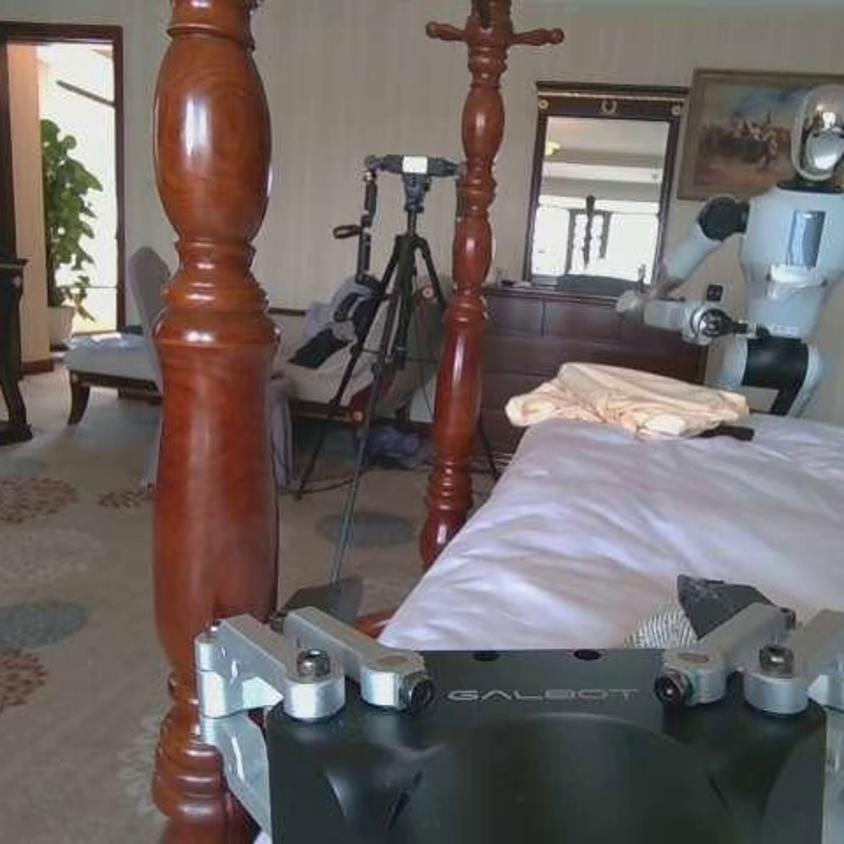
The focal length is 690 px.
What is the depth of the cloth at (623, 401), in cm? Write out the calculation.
Actual size ≈ 46.7 cm
Edges: (529, 392), (748, 413)
Size in pixels = √((748 − 529)² + (413 − 392)²) = 220 px
Depth = focal length × actual size ÷ size in pixels = 690 × 46.7 ÷ 220 = 146.5 cm
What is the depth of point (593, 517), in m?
0.776
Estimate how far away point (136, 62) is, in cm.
388.7
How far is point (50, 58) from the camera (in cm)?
414.7
